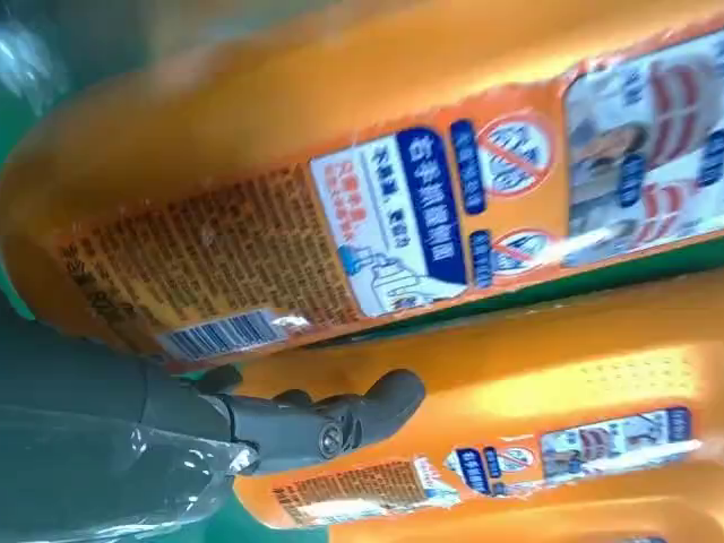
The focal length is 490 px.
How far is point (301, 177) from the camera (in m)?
0.10
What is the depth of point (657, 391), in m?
0.17
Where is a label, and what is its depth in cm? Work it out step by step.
Location: (395, 487)
Endpoints: (281, 504), (440, 481)
Span in pixels = √((440 − 281)² + (504 − 481)²) = 161 px
Real span ≈ 6.8 cm
Distance = focal length × real span ÷ span in pixels = 490 × 6.8 ÷ 161 = 20.7 cm
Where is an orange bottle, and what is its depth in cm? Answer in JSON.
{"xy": [605, 385], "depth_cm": 17.3}
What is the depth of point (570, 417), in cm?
17.6
